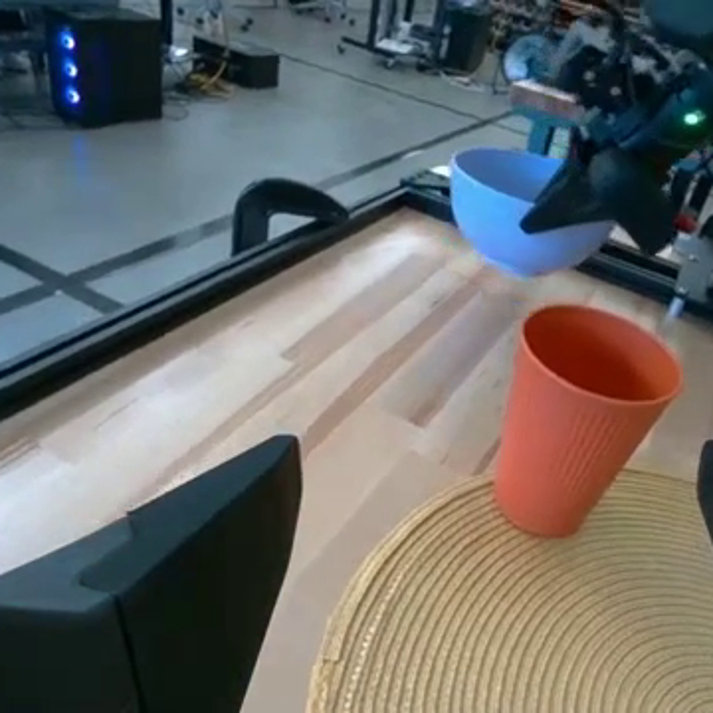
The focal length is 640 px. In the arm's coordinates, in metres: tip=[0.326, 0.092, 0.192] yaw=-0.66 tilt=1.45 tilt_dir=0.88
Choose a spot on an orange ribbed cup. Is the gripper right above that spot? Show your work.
Orange ribbed cup: at (553, 454)
Where the gripper would land: below the picture
Error right in the picture ≈ 0.065 m
Error up in the picture ≈ 0.174 m
Picture right, in the arm's axes = (cos(yaw), sin(yaw)) = (cos(-0.66), sin(-0.66)) = (0.790, -0.613)
Picture up, in the arm's axes = (-sin(yaw), cos(yaw)) = (0.613, 0.790)
Move = error right × picture right + error up × picture up = 0.065 × (0.790, -0.613) + 0.174 × (0.613, 0.790) = (0.158, 0.098) m
New position = tip + move = (0.326, 0.092) + (0.158, 0.098) = (0.484, 0.190) m
Length of the move = √(0.158² + 0.098²) = 0.186 m
Lined up (within 0.02 m)? 0.186 ≥ 0.02, so no
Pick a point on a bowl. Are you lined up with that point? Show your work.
Bowl: at (482, 191)
Where the gripper would land: below the picture
Error right in the picture ≈ 0.019 m
Error up in the picture ≈ 0.401 m
Picture right, in the arm's axes = (cos(yaw), sin(yaw)) = (cos(-0.66), sin(-0.66)) = (0.790, -0.613)
Picture up, in the arm's axes = (-sin(yaw), cos(yaw)) = (0.613, 0.790)
Move = error right × picture right + error up × picture up = 0.019 × (0.790, -0.613) + 0.401 × (0.613, 0.790) = (0.261, 0.305) m
New position = tip + move = (0.326, 0.092) + (0.261, 0.305) = (0.587, 0.397) m
Length of the move = √(0.261² + 0.305²) = 0.401 m
Lined up (within 0.02 m)? 0.401 ≥ 0.02, so no
